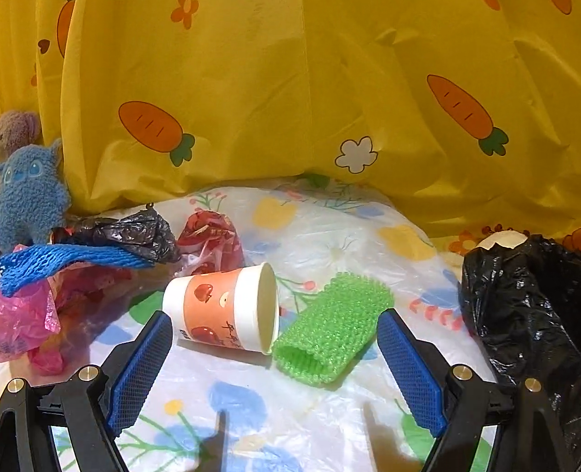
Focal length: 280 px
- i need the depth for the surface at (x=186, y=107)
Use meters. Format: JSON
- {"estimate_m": 0.422}
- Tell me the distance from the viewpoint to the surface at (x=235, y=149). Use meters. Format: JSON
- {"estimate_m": 0.423}
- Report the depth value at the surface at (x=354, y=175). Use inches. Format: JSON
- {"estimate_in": 17.4}
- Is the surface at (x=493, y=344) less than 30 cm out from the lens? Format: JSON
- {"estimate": true}
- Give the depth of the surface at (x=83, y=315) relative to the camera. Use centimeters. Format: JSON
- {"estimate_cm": 23.6}
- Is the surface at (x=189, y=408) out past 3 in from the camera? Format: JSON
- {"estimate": true}
